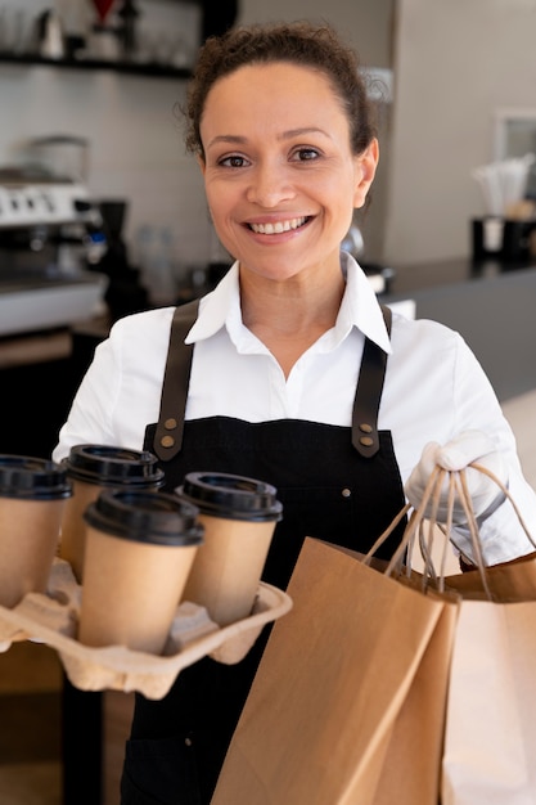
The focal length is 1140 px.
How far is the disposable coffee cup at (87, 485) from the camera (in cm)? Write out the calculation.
Edge pixels: (148, 452), (59, 557)
Physical span ~ 13.2 cm
Span in pixels = sqrt((148 - 59)**2 + (557 - 452)**2) = 138 px
Depth = focal length * physical span / span in pixels = 1140 * 13.2 / 138 = 109.0 cm
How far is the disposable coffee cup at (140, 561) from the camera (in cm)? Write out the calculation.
Edge pixels: (139, 489), (139, 652)
Physical span ~ 13.0 cm
Span in pixels = 652 - 489 = 163 px
Depth = focal length * physical span / span in pixels = 1140 * 13.0 / 163 = 90.9 cm
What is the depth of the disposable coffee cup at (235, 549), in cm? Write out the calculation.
Edge pixels: (223, 473), (223, 627)
Physical span ~ 13.6 cm
Span in pixels = 627 - 473 = 154 px
Depth = focal length * physical span / span in pixels = 1140 * 13.6 / 154 = 100.7 cm
